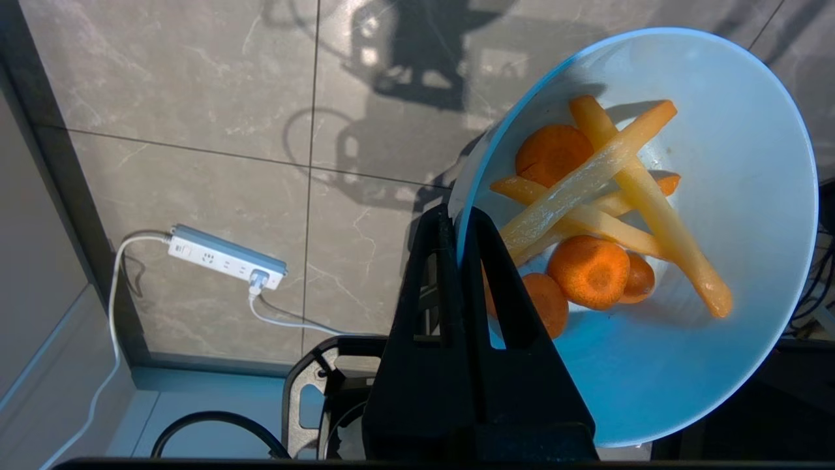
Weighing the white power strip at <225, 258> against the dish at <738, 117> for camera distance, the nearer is the dish.
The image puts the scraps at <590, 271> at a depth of 15.6 cm.
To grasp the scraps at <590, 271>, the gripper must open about 2.9 cm.
